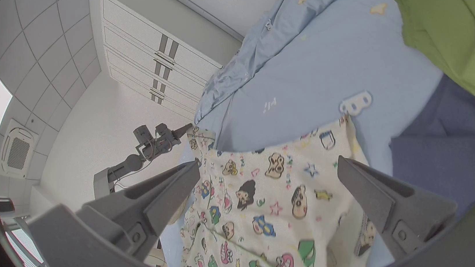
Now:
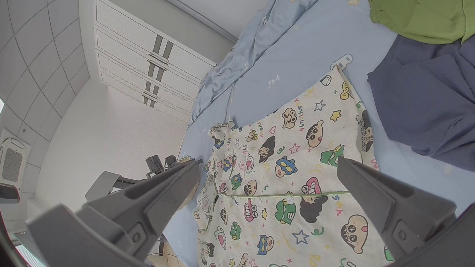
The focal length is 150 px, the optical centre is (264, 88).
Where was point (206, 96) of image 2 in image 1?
[207, 102]
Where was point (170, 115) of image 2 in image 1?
[177, 113]
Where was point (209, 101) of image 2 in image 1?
[209, 107]
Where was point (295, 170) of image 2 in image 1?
[273, 234]
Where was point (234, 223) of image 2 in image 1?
[211, 256]
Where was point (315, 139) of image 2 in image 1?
[300, 208]
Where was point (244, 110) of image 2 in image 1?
[236, 132]
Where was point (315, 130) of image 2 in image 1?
[302, 196]
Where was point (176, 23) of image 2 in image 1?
[182, 22]
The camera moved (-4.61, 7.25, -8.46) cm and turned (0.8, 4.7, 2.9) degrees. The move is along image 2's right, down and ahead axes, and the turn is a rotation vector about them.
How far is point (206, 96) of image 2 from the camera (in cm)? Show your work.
Match in image 1: (207, 102)
Lens distortion: small
Corrected for the turn = (207, 102) rotated by (-0.8, -4.7, -2.9) degrees = (193, 108)
Shift in x = 193 - 206 = -13 px
Pixels from centre = 193 - 264 = -71 px
Depth = (focal length · move right - pixels from centre · move ahead) / shift = (150 · (-4.61) - (-71) · (-8.46)) / (-13) = (-691.5 - 600.66) / (-13) = -1292.16 / (-13) = 99.4 cm
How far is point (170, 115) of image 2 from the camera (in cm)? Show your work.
Match in image 1: (177, 113)
Lens distortion: too large to triangulate
Depth ≈ 220.5 cm
